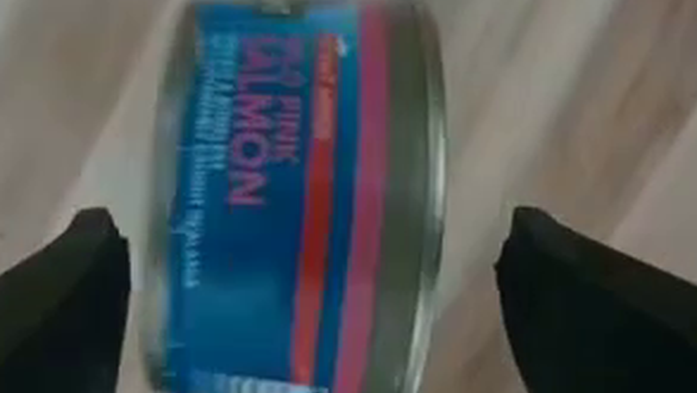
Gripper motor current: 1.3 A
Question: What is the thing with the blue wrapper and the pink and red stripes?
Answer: A can of pink salmon

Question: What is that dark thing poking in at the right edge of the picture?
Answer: It looks like one of the gripper's black fingers.

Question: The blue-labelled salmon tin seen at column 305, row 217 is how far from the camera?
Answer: 118 mm

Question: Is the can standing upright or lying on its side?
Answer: Lying on its side

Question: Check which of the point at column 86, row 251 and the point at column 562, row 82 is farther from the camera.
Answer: the point at column 562, row 82

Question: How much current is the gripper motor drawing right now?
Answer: 1.3 A

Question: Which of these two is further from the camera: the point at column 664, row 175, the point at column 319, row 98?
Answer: the point at column 664, row 175

